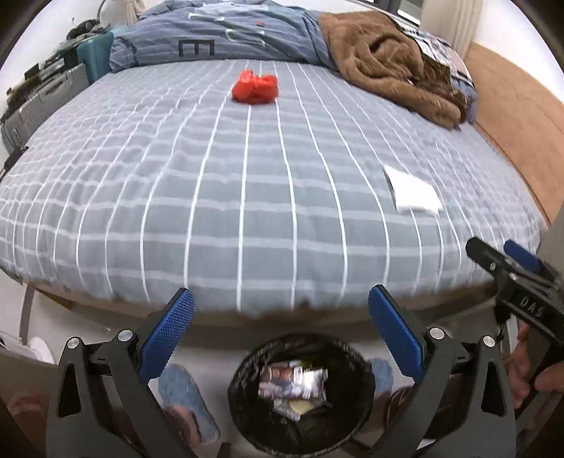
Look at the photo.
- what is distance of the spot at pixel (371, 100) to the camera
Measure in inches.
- 20.4 inches.
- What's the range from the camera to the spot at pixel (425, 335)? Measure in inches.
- 2.5 inches.
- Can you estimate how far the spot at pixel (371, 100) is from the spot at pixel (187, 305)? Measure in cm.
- 67.7 centimetres.
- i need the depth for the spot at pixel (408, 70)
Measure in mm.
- 562 millimetres.
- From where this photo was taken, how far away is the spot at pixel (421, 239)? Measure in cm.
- 21.4 centimetres.
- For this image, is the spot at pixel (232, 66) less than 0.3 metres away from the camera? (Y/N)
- N.
